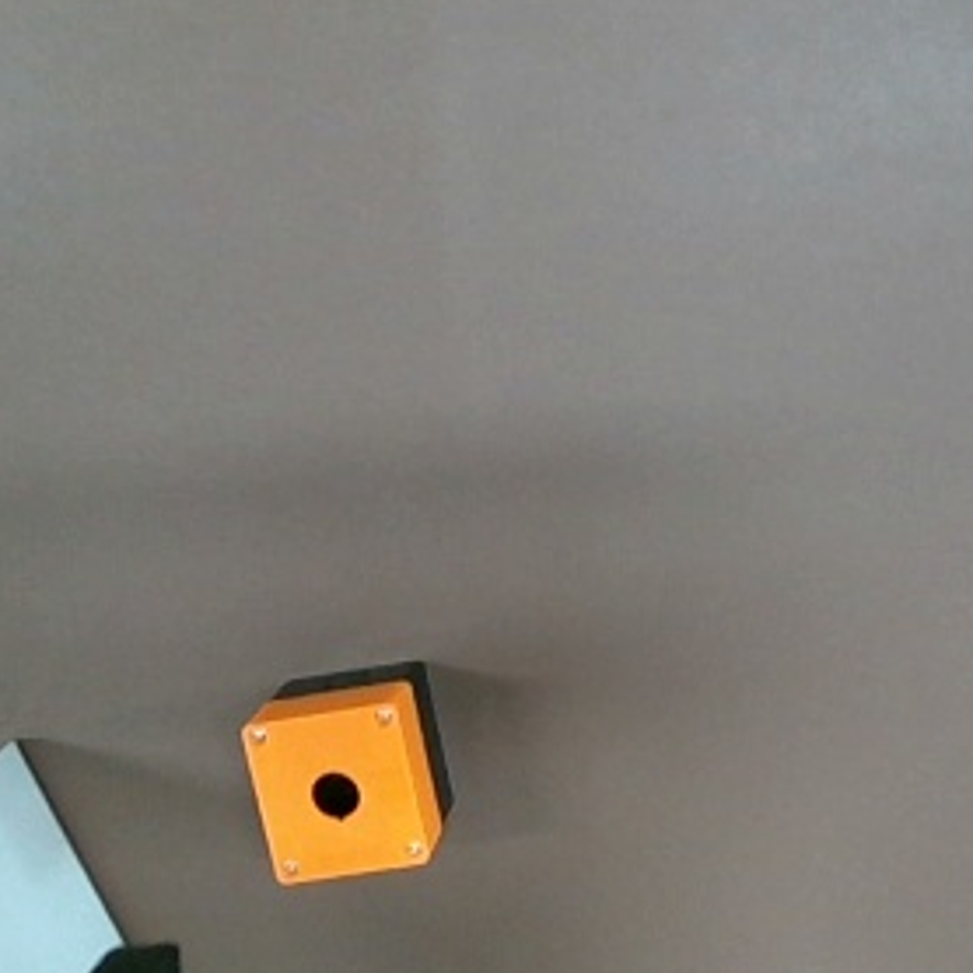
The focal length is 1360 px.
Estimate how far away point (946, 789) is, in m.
0.663
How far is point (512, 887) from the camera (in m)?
0.680
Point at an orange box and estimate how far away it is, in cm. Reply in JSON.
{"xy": [341, 757], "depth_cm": 60.5}
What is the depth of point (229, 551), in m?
0.653
